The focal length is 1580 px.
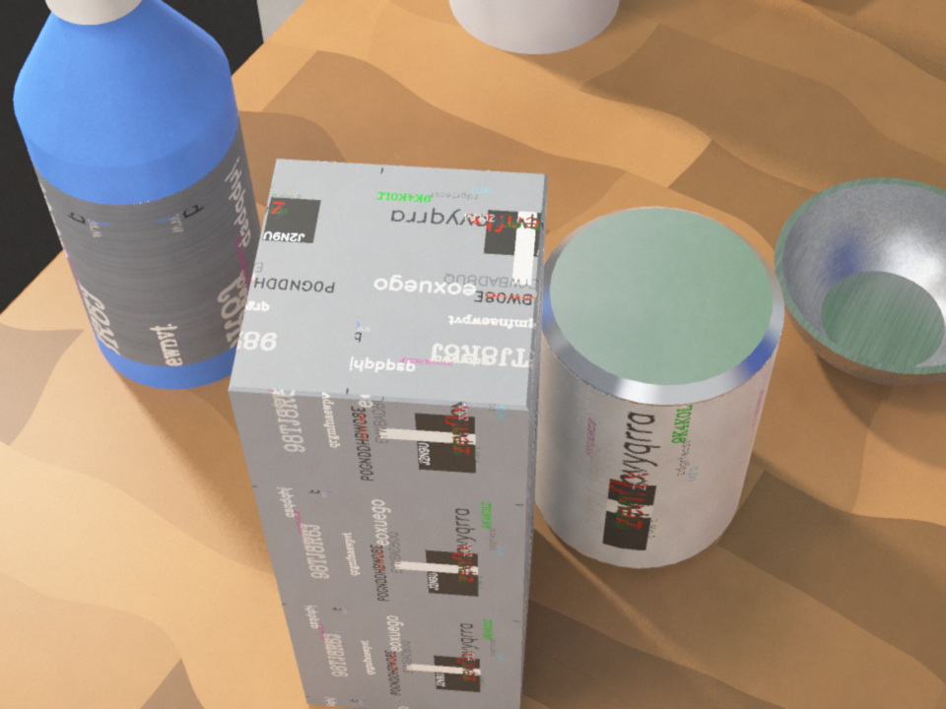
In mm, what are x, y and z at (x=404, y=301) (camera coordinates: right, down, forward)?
(-16, -12, 375)

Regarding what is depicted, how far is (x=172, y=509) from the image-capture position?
0.556m

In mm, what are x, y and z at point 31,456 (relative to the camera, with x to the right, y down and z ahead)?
(-159, 37, 569)

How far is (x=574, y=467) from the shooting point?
498 millimetres

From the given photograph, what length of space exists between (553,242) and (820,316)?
0.351 feet

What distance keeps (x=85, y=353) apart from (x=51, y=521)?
0.236 ft

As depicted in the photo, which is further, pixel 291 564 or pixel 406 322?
pixel 291 564

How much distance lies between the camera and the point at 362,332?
1.215ft

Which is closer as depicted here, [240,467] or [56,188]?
[56,188]

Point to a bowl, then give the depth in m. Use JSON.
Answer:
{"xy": [869, 279], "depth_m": 0.605}

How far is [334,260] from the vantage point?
15.07 inches

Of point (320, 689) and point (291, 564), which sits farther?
point (320, 689)

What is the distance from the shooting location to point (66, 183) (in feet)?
1.629

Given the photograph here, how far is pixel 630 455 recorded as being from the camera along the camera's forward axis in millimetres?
477

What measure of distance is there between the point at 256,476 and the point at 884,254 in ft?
1.011

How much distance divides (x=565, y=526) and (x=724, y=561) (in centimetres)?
5.7

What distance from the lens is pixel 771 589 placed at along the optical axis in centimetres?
53.5

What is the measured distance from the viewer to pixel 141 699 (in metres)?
0.516
